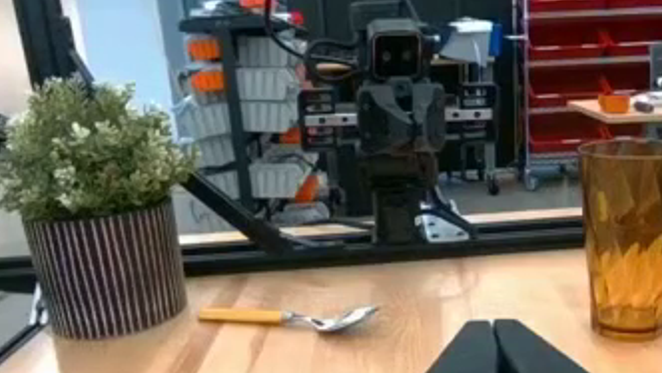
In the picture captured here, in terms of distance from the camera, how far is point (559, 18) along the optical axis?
13.834ft

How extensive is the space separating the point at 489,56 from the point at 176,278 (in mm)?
3750

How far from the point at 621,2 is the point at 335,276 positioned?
13.481 ft

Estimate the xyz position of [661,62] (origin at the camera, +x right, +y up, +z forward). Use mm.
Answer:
(1451, 548, 2677)

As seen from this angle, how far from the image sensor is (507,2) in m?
4.391

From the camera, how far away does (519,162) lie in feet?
14.405

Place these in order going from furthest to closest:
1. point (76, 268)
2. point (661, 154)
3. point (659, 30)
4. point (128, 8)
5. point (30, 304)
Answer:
point (128, 8) → point (659, 30) → point (30, 304) → point (76, 268) → point (661, 154)

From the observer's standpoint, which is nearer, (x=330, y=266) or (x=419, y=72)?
(x=419, y=72)

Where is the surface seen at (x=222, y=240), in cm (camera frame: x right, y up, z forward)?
(-13.1, -6.9, 82.5)

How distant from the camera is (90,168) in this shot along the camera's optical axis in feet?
1.906

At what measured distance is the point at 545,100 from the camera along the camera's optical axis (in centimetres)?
425.1

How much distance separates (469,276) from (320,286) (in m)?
0.160

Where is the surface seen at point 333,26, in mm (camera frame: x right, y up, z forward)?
(45, 1121, 4681)

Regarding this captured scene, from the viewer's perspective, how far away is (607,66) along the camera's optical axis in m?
4.171

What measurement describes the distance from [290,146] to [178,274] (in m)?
2.278

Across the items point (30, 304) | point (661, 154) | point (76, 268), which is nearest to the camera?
point (661, 154)

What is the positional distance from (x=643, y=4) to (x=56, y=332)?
4351 mm

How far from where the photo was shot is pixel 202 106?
271.4 cm

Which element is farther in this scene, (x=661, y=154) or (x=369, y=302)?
(x=369, y=302)

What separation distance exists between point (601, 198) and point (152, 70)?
533.8 cm

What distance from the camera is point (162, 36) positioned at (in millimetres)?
5480

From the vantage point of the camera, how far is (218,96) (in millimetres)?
2710
